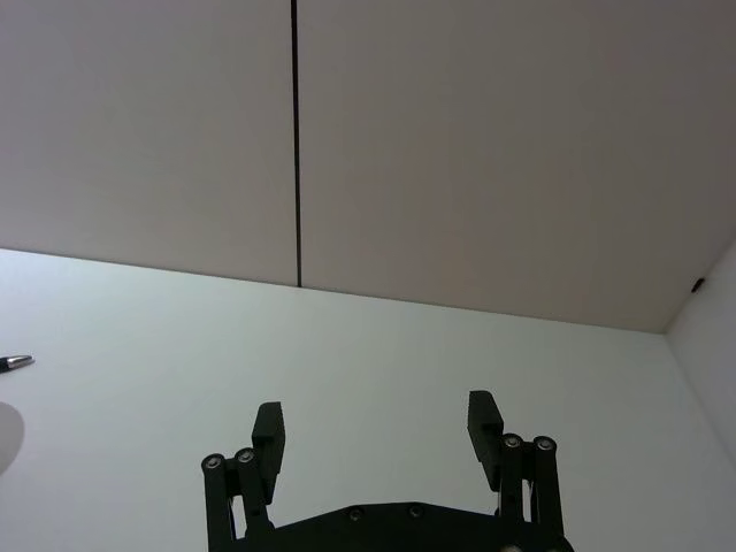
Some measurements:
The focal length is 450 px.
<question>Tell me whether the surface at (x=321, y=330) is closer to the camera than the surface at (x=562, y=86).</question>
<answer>No.</answer>
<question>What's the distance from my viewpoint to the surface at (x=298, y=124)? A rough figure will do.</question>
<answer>Its depth is about 39 centimetres.</answer>
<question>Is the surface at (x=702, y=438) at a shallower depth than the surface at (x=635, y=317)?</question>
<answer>Yes.</answer>
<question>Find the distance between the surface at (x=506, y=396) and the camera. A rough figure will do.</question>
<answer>42 centimetres or so.</answer>
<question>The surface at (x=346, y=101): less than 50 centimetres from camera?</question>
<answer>Yes.</answer>
